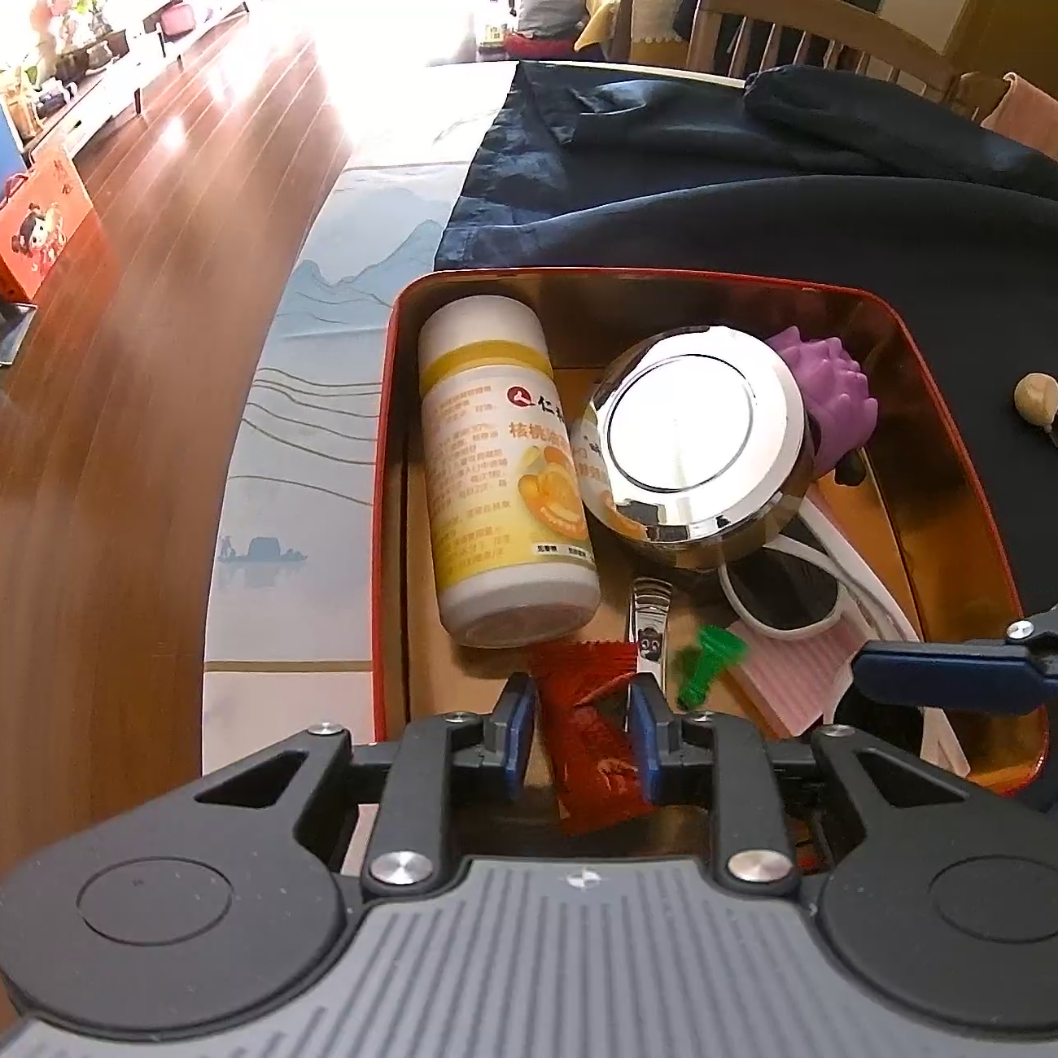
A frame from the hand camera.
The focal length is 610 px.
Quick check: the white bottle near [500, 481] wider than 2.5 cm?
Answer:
Yes.
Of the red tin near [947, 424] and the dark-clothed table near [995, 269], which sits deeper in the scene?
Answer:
The dark-clothed table.
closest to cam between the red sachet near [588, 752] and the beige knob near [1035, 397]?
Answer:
The red sachet.
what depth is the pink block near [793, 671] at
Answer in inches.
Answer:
7.1 in.
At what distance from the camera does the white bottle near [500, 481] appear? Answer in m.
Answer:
0.159 m.
